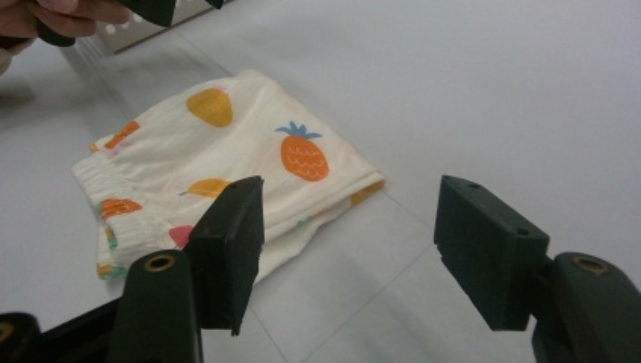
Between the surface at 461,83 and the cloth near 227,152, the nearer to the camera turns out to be the cloth near 227,152.
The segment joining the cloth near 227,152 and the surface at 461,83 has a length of 17 cm.
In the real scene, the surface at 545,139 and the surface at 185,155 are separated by 21 cm, point to point.
